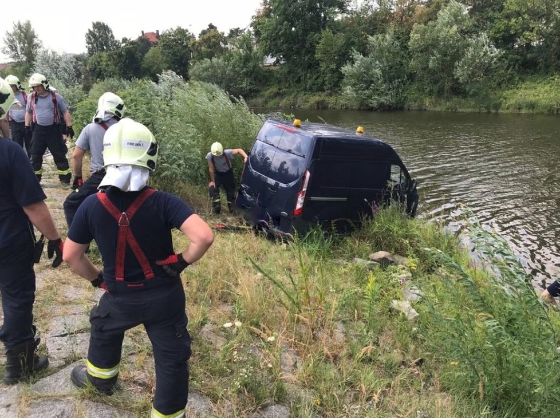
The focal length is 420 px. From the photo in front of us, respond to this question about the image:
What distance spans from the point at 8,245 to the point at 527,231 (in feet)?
29.7

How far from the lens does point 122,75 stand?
52.8m

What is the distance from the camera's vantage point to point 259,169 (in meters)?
6.59

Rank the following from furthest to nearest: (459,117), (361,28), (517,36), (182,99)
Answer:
(361,28) > (517,36) > (459,117) > (182,99)

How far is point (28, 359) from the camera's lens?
2770mm

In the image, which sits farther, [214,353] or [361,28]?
[361,28]

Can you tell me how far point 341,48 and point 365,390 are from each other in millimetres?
40916

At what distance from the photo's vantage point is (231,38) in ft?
178

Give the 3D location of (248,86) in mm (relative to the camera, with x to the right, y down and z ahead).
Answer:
(-3407, -13169, 45156)

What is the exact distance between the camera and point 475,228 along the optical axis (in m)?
3.29

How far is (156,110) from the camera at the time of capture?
8719mm

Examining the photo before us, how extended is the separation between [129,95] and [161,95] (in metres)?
0.80

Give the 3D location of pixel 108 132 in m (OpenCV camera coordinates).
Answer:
(-0.90, -0.40, 2.22)

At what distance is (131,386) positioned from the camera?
2.84 m

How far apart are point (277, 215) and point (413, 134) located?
16.3 meters

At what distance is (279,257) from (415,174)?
9.13 meters

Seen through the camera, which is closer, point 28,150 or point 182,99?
point 28,150

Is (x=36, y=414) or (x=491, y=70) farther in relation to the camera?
(x=491, y=70)

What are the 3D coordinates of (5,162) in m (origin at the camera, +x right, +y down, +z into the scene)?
(-1.60, -0.27, 2.45)

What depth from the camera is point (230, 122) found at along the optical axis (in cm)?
938

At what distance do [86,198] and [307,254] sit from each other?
3.60 m

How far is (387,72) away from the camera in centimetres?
3291

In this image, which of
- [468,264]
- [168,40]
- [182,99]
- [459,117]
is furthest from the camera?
[168,40]
